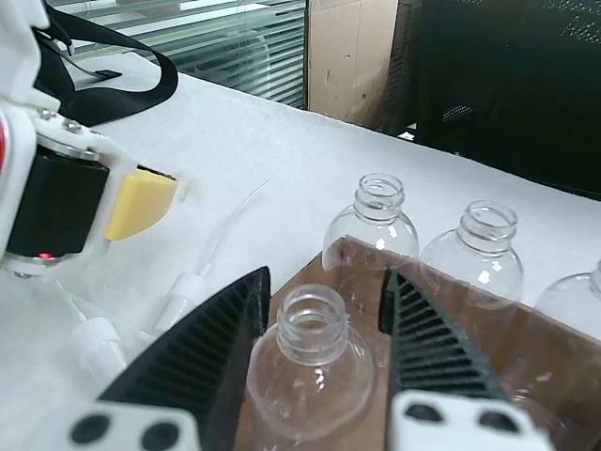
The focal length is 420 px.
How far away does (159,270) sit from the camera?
0.944 ft

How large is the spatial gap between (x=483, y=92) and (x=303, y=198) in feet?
1.05

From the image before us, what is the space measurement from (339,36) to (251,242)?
87.1 cm

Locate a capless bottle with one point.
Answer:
[310, 381]

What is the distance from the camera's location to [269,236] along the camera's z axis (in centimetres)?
31.5

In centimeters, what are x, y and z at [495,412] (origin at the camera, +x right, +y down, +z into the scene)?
(3.3, 3.3, 7.6)

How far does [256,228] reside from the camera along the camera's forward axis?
12.66 inches

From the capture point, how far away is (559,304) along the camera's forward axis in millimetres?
157

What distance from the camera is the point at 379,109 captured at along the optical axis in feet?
4.40

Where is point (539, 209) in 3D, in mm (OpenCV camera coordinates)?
(187, -13, 346)

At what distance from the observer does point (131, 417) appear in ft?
0.24

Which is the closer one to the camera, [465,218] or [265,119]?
[465,218]

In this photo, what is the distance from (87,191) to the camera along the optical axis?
154 millimetres

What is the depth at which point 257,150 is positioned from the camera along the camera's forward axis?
0.40 m

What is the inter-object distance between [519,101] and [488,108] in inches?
1.58

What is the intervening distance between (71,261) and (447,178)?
30.6cm

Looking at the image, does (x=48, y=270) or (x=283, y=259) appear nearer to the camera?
(x=48, y=270)
